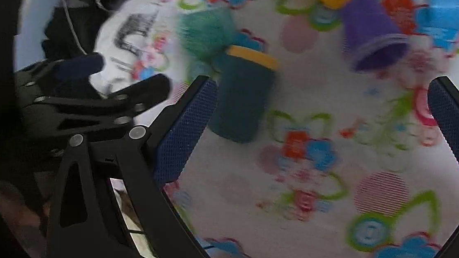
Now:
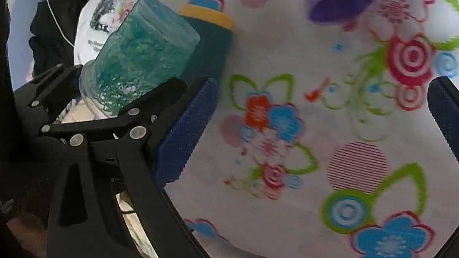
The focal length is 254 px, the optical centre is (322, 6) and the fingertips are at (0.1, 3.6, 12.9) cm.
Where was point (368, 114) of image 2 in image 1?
[393, 149]
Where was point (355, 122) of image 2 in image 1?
[382, 156]
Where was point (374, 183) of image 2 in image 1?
[395, 207]
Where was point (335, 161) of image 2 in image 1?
[362, 188]
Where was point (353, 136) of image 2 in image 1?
[380, 167]
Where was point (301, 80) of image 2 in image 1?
[337, 118]
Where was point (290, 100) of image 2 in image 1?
[326, 136]
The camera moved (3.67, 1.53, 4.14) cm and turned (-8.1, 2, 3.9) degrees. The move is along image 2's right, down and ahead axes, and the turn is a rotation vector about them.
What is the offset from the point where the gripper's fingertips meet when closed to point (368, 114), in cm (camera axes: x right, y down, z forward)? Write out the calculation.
Same point in image 1: (393, 149)
Lens distortion: too large to triangulate
Depth by eye ~ 22.6 cm
Right of the camera ~ 4.4 cm
Down from the camera ~ 10.4 cm
Offset = (right, down, depth) - fingertips = (4.4, 10.4, 22.6) - (0.1, 3.6, 12.9) = (4.3, 6.8, 9.7) cm
Is that point where the fingertips would close? no
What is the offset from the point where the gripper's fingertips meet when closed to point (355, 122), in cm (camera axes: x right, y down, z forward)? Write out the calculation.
Same point in image 1: (382, 156)
Lens distortion: too large to triangulate
Depth by eye ~ 22.5 cm
Right of the camera ~ 3.3 cm
Down from the camera ~ 11.2 cm
Offset = (right, down, depth) - fingertips = (3.3, 11.2, 22.5) - (0.1, 3.6, 12.9) = (3.2, 7.6, 9.6) cm
Is that point where the fingertips would close? no
